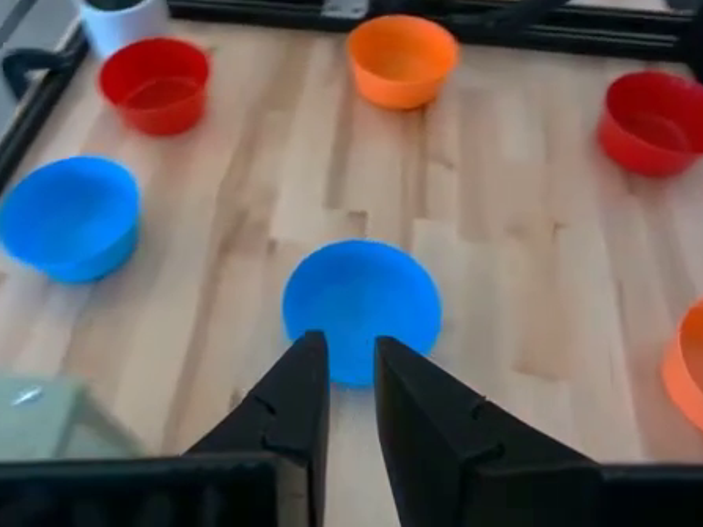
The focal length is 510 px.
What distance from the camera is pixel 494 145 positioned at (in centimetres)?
55.2

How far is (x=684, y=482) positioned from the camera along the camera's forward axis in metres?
0.038

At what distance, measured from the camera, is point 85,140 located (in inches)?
20.52

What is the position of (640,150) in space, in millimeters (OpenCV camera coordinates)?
(278, -109, 515)

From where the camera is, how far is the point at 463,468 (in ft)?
0.202

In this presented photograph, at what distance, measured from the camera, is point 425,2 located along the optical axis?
2.147 ft

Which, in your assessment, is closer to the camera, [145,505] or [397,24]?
[145,505]

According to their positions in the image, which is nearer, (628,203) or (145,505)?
(145,505)

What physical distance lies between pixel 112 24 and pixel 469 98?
1.329 feet

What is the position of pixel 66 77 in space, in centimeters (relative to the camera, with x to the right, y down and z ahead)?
(-33.2, -21.7, 56.7)

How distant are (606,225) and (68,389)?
473 mm

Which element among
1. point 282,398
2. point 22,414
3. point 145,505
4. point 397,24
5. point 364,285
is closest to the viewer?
point 145,505

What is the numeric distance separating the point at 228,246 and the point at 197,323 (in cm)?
8.1

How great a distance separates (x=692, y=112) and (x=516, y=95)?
175 millimetres

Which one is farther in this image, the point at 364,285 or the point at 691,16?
the point at 691,16

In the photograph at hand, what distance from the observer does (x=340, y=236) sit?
1.565ft

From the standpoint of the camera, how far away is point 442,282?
0.457 meters

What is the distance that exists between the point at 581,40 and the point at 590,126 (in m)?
0.135

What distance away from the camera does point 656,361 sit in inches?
16.92

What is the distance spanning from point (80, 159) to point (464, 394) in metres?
0.470

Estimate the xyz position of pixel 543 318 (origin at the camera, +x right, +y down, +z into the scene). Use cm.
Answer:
(16.1, 4.7, 44.4)

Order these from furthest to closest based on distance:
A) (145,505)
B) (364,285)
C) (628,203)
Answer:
1. (628,203)
2. (364,285)
3. (145,505)

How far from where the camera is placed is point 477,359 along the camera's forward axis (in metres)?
0.419
